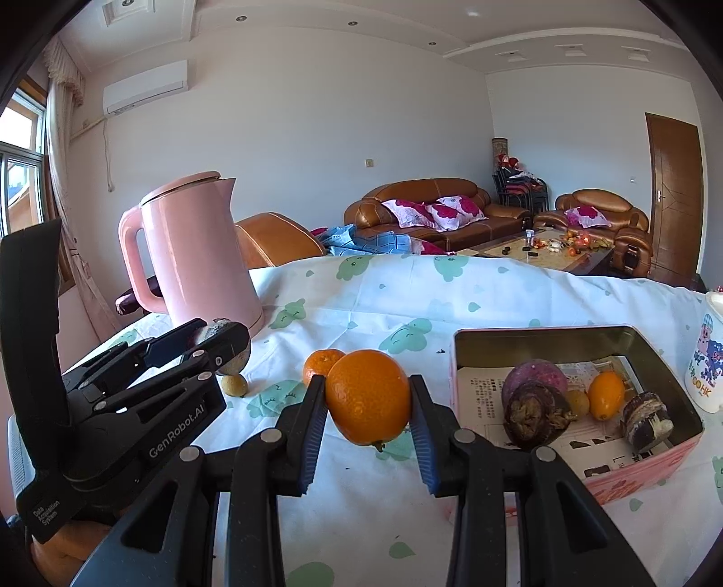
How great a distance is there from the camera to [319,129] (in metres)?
2.26

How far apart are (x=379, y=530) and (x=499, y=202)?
4479 millimetres

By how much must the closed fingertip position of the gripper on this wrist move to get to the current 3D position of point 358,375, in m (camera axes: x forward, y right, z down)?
(-0.026, -0.004, -0.012)

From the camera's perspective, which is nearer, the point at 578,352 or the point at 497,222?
the point at 578,352

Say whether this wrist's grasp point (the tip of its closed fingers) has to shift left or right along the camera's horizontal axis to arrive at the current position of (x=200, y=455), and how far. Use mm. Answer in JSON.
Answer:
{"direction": "left", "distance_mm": 50}

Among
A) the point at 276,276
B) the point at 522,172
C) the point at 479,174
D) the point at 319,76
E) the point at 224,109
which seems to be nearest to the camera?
the point at 276,276

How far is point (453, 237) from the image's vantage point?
2222 millimetres

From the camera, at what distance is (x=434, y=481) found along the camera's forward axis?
0.06 m

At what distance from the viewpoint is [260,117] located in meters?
1.94

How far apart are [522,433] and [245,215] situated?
2533 mm

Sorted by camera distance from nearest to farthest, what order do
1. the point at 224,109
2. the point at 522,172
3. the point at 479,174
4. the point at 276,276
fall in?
the point at 276,276
the point at 224,109
the point at 522,172
the point at 479,174

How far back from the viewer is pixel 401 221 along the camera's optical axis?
7.431 feet

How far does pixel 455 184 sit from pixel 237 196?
247.8 cm

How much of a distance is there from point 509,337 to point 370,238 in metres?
1.41

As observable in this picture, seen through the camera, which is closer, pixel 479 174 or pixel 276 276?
pixel 276 276

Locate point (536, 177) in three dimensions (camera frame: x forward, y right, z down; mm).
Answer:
(3250, 2601, -2026)

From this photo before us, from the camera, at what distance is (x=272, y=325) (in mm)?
380

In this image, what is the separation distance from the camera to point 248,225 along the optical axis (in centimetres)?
131.2

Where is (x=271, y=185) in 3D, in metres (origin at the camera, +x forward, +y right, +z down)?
(2.231, -0.842, -1.133)

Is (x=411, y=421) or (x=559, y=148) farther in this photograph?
(x=559, y=148)

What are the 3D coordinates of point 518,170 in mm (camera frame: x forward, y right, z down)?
(3249, 2278, -2083)

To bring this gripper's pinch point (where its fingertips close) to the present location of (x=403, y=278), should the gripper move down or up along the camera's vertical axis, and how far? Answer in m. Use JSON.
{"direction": "up", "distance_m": 0.077}

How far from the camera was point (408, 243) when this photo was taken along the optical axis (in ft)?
5.01

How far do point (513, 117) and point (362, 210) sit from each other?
3.20 m

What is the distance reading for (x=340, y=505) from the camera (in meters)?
0.14

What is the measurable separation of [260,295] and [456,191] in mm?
3183

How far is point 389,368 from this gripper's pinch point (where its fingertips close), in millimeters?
30
